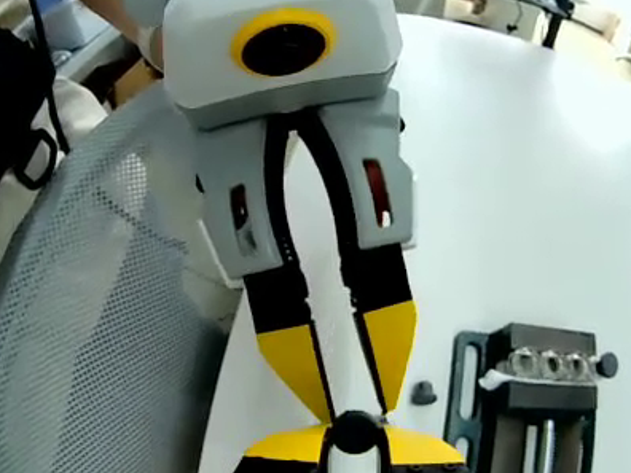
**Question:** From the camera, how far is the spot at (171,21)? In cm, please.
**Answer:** Approximately 7.2cm.

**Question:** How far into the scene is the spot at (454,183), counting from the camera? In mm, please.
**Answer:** Estimated at 324mm.

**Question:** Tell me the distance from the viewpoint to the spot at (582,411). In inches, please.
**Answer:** The spot at (582,411) sits about 6.2in away.

